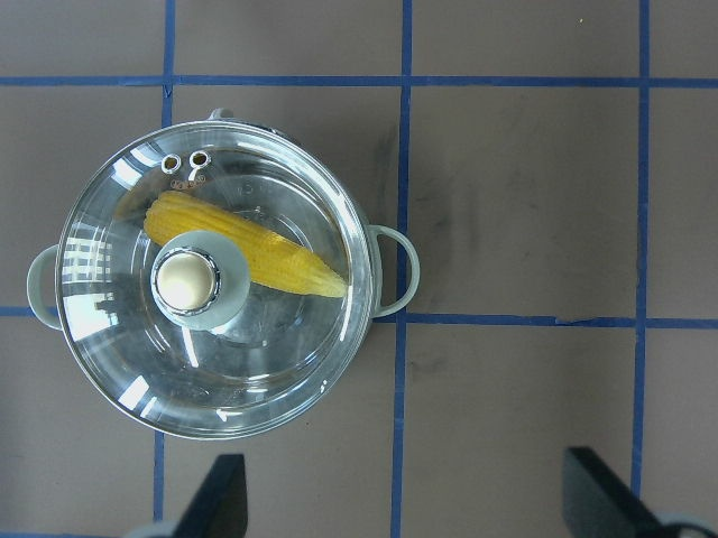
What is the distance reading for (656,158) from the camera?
1.671 ft

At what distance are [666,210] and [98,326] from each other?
20.84 inches

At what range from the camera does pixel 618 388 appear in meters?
0.512

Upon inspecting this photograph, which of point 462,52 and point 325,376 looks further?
point 462,52

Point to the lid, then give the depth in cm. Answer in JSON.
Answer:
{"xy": [282, 359], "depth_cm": 47.9}

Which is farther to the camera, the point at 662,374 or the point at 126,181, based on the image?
the point at 662,374

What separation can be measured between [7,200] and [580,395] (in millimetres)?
618

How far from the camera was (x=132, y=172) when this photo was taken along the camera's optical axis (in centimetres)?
40.2

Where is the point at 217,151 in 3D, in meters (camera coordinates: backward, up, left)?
(-0.406, 0.089, 0.116)

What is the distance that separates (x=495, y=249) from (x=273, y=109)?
0.264 meters

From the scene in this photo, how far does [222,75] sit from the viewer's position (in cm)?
52.6

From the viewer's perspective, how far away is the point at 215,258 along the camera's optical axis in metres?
0.345

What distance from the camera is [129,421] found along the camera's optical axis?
0.533 m

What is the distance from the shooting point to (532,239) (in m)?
0.515

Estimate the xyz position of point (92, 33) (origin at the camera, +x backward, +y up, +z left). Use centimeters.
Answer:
(-53.0, 23.9, 28.1)

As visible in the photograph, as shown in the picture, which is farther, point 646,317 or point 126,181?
point 646,317

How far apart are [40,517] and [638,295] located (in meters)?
0.653

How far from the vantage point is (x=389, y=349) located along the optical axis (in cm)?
52.1
